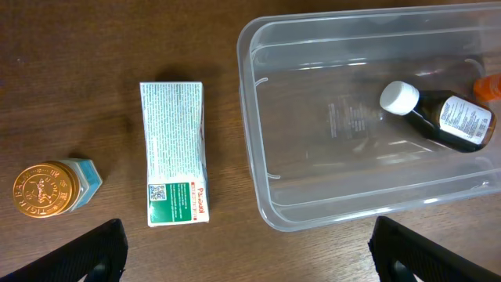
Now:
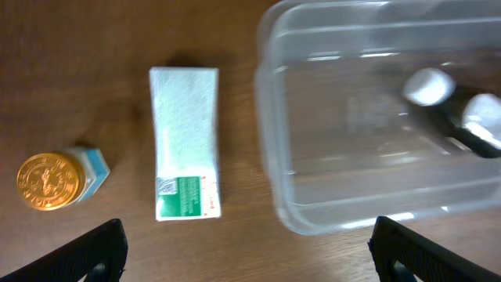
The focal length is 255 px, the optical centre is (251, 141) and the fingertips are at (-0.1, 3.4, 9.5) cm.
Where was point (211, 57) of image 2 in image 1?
[198, 70]
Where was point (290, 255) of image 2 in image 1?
[280, 258]
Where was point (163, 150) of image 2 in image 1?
[153, 159]
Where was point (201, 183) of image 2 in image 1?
[190, 189]
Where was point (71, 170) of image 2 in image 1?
[65, 180]
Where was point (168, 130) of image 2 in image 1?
[158, 139]
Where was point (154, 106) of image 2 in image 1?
[144, 118]
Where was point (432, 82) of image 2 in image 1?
[401, 95]
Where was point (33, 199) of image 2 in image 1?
[28, 208]
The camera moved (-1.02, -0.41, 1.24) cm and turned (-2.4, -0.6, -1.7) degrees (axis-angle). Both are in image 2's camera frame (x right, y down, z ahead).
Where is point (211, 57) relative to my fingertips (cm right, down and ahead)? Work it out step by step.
In image 1: (198, 70)
Lens distortion: small
With the camera's turn undone = (198, 70) rotated by (2.4, 0.6, 1.7) degrees = (202, 57)
Shift in x = 202 - 211 = -9 px, too small to triangulate
Depth ≈ 22.9 cm
Right of the camera = (x - centre x) * depth / focal length = (211 - 251) * 22.9 / 255 = -3.6 cm
Down from the camera = (y - centre y) * depth / focal length = (57 - 141) * 22.9 / 255 = -7.5 cm
From the fingertips = (right, down, depth) - fingertips = (-3.6, -7.5, 22.9) - (-0.1, 3.4, 9.5) = (-3.5, -10.9, 13.4) cm
Between the fingers? no
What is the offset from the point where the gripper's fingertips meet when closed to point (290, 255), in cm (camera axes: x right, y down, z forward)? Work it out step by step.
In image 1: (280, 258)
Lens distortion: small, but the parallax is too slight for a reliable depth
Depth ≈ 24.8 cm
Right of the camera = (x - centre x) * depth / focal length = (290 - 251) * 24.8 / 255 = 3.8 cm
Down from the camera = (y - centre y) * depth / focal length = (255 - 141) * 24.8 / 255 = 11.1 cm
From the fingertips = (right, down, depth) - fingertips = (3.8, 11.1, 24.8) - (-0.1, 3.4, 9.5) = (3.9, 7.7, 15.3) cm
Between the fingers? no
